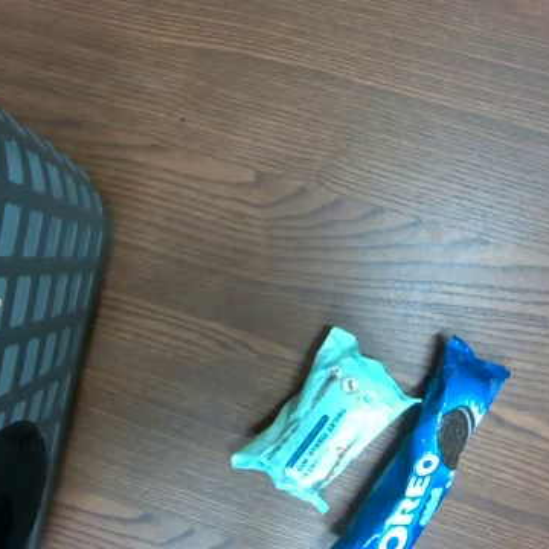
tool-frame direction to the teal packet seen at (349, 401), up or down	down
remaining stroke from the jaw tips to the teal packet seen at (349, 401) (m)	0.210
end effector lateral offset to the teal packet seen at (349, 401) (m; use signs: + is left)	-0.036
